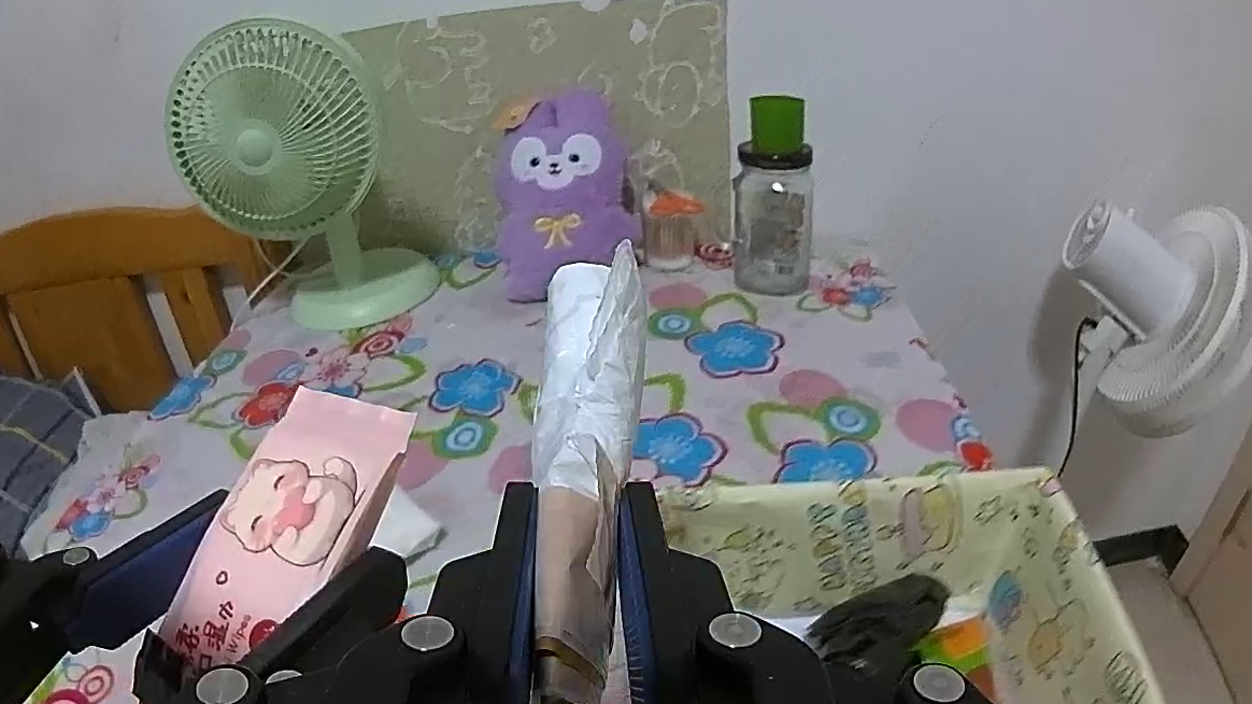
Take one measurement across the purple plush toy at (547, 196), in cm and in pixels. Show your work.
True size ≈ 12.2 cm
Opposite edges: (503, 205), (623, 182)
Size in the image = √((623 - 503)² + (205 - 182)²) = 122 px
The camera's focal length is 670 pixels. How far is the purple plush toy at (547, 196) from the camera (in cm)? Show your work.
Distance from the camera = focal length × true size / size in the image = 670 × 12.2 / 122 = 67.0 cm
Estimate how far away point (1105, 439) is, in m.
0.852
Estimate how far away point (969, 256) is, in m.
0.718
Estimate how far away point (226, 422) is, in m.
0.519
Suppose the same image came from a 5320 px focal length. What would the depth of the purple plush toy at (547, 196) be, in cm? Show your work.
Distance from the camera = focal length × true size / size in the image = 5320 × 12.2 / 122 = 532.0 cm
